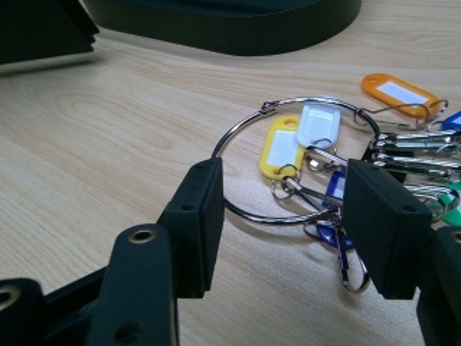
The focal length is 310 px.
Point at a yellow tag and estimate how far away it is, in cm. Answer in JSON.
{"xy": [283, 152], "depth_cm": 16.4}
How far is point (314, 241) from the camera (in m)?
0.136
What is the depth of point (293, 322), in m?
0.117
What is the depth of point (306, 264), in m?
0.130
